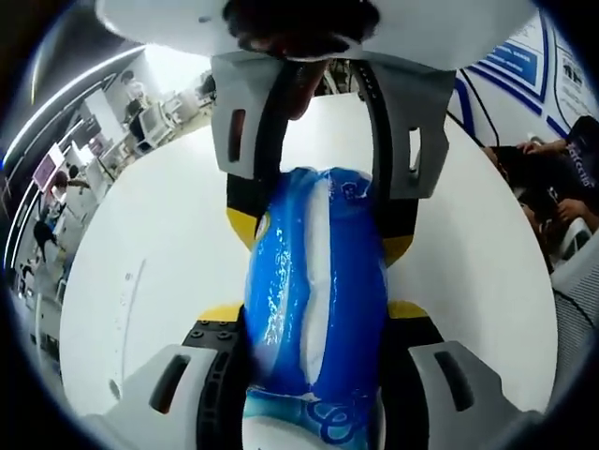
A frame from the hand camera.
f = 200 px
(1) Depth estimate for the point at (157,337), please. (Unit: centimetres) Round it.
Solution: 15
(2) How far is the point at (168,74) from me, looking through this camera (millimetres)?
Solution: 2923
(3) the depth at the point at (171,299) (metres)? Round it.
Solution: 0.18
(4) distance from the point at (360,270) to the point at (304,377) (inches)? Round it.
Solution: 2
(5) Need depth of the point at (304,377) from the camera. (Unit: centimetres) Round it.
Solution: 6
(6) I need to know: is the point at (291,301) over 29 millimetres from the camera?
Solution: yep
